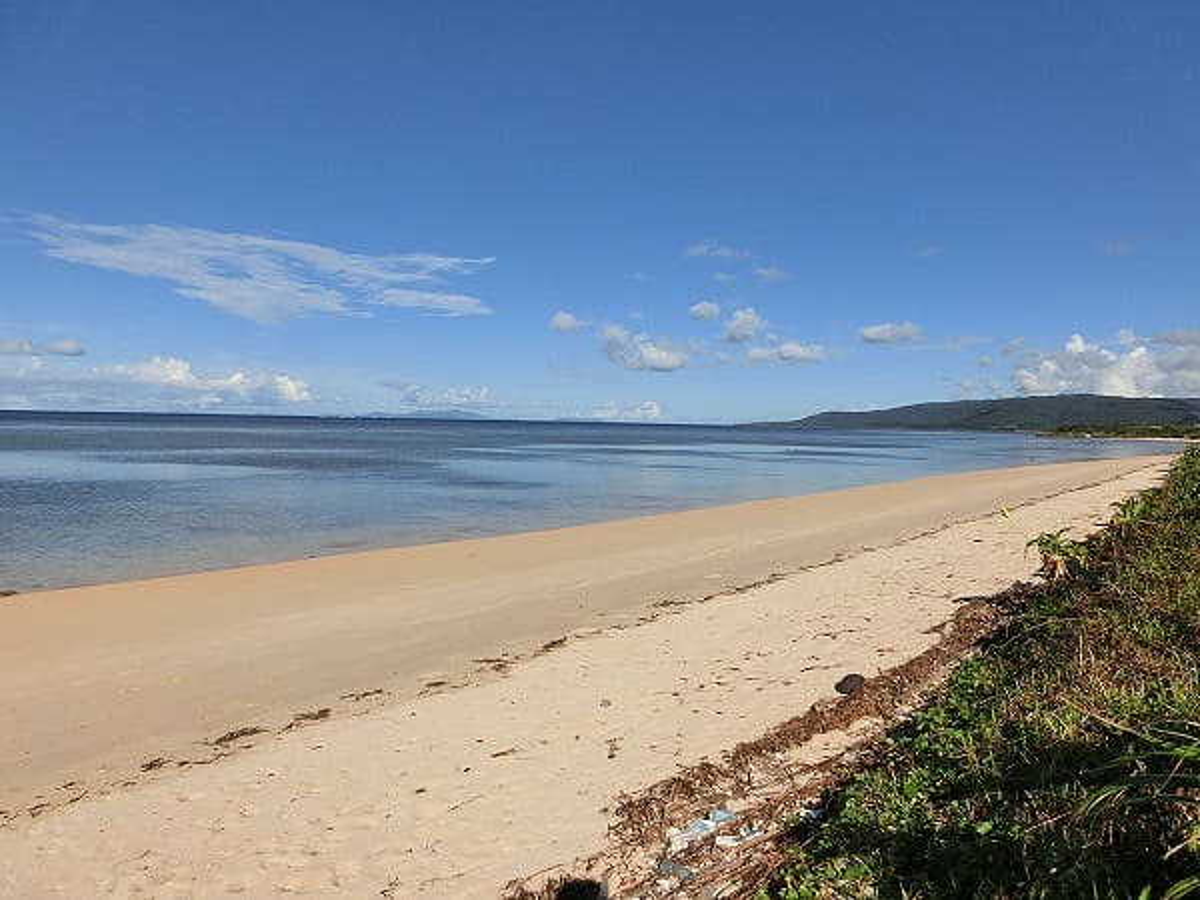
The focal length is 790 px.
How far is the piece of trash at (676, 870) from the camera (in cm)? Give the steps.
Opposite edges: (658, 866), (694, 876)
Actual size ~ 17.9 cm
Size in the image = sqrt((694 - 658)**2 + (876 - 866)**2) = 37 px
Distance from the camera = focal length * actual size / size in the image = 790 * 17.9 / 37 = 382.2 cm
